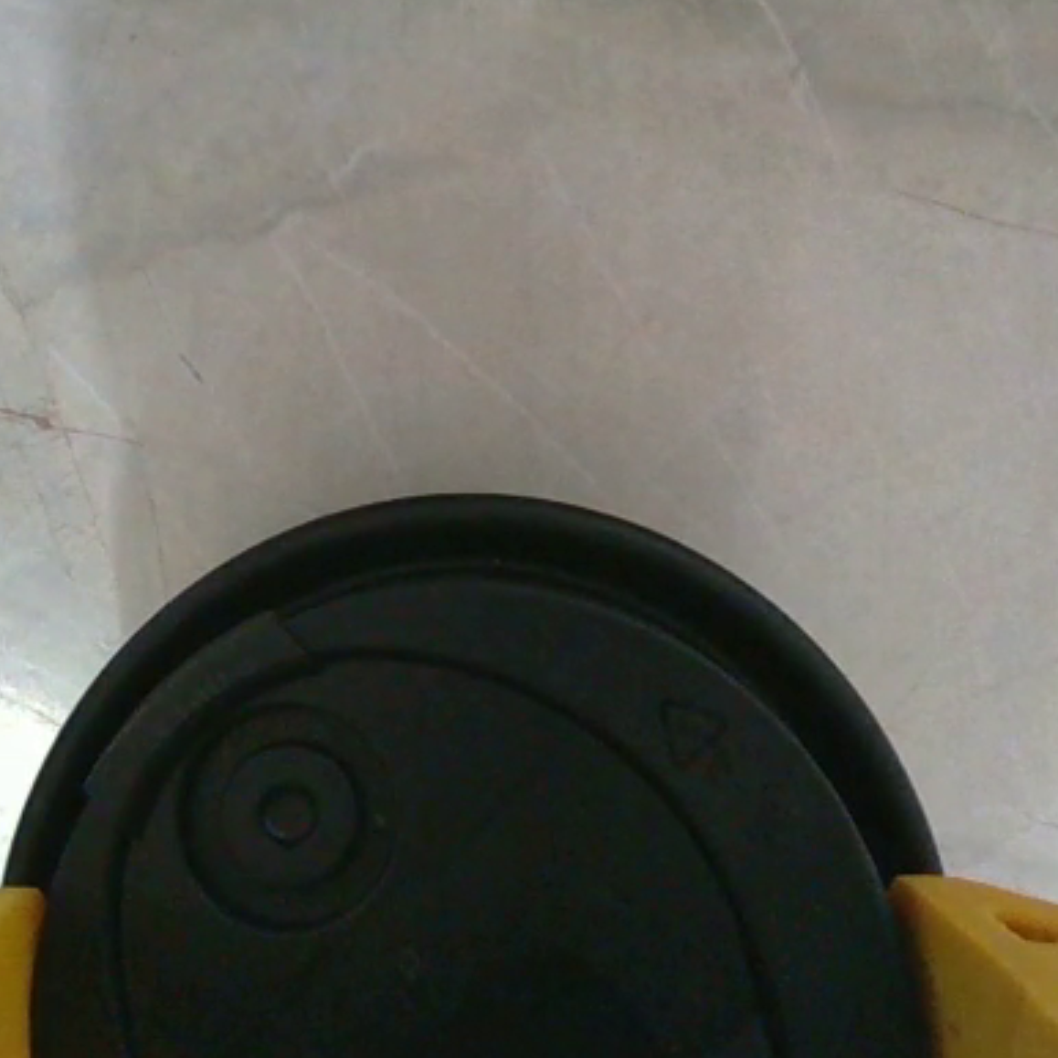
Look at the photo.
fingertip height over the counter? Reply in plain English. I'd estimate 7.3cm.
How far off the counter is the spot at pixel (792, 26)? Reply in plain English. Its height is 0.0cm.
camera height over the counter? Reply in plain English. The camera is at 15.4cm.
